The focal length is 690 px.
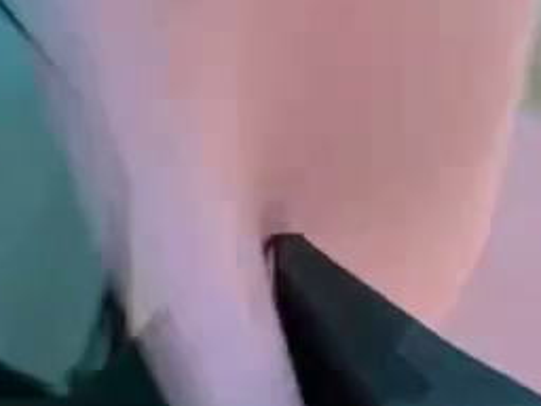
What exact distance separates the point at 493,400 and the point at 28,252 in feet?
5.198

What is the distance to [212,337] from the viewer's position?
7.1cm

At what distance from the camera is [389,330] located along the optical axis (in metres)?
0.074

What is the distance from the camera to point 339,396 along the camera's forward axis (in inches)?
2.79

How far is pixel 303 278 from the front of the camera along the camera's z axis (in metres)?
0.088

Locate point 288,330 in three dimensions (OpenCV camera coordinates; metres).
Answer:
(0.002, 0.016, 0.088)

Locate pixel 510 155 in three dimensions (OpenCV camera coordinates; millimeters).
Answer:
(127, -26, 380)

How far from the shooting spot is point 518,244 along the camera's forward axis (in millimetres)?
363

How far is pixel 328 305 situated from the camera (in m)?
0.080

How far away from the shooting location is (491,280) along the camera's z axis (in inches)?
14.26

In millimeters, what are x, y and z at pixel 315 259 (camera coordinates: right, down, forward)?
(6, 7, 95)

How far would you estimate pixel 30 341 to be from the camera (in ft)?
4.745

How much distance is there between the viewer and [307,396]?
3.22 inches
